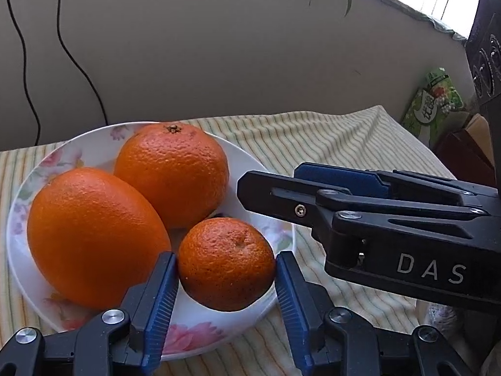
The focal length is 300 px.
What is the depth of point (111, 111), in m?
0.427
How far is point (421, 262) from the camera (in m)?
0.064
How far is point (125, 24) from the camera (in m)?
0.337
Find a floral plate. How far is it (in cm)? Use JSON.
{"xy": [23, 209], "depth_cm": 15.2}
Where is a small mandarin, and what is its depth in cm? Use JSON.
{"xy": [228, 263], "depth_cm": 10.0}
